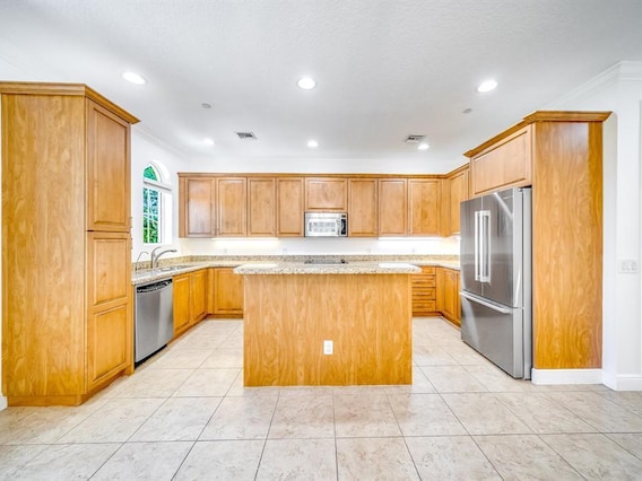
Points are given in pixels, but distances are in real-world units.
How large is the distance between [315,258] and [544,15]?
14.7 ft

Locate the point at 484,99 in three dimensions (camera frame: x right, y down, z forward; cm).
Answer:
(187, -160, 316)

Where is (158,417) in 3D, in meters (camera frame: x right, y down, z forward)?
(-1.26, 1.39, 2.29)

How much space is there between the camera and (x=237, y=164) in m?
5.68

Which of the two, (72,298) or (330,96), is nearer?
(72,298)

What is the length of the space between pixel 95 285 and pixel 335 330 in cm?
214

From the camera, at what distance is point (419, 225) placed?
5380mm

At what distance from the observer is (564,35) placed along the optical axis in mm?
2101

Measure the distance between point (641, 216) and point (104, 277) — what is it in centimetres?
489

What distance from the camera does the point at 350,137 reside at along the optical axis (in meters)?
4.42

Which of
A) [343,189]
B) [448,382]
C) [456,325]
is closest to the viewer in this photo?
[448,382]

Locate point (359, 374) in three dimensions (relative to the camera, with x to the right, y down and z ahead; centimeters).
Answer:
(38, 128, 270)

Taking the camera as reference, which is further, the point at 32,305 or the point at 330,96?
the point at 330,96

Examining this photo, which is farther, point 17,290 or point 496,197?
point 496,197

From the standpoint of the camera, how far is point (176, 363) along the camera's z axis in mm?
3329

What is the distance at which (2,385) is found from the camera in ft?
7.95

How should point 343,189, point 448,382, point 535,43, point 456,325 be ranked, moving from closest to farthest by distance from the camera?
point 535,43 → point 448,382 → point 456,325 → point 343,189

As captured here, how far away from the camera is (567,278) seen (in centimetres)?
263

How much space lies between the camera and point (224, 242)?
5749 mm

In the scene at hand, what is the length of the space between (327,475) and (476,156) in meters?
3.72

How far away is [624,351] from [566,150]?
194 centimetres

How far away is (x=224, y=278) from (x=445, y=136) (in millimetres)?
4356

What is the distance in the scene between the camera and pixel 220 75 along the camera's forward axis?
277cm
